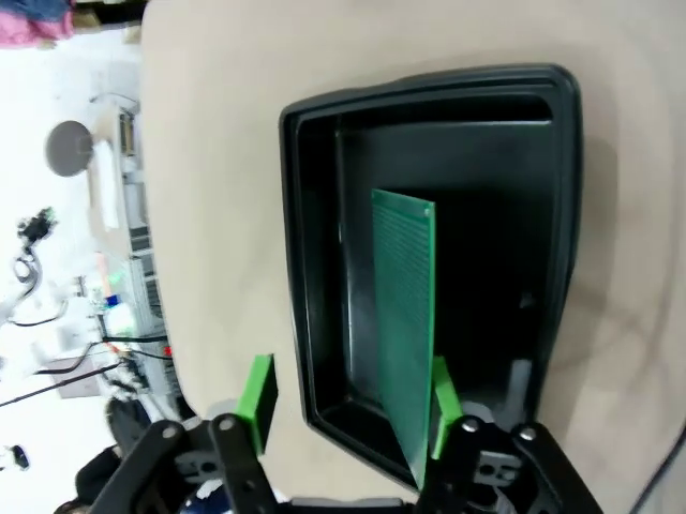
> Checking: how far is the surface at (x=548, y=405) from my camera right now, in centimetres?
14.4 cm
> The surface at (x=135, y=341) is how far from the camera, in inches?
51.8 in
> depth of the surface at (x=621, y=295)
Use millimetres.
114 mm
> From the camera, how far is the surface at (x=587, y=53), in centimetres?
10.0 cm
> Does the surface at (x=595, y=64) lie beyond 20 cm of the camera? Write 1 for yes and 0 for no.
0
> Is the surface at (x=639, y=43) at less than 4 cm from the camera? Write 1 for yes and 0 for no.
0
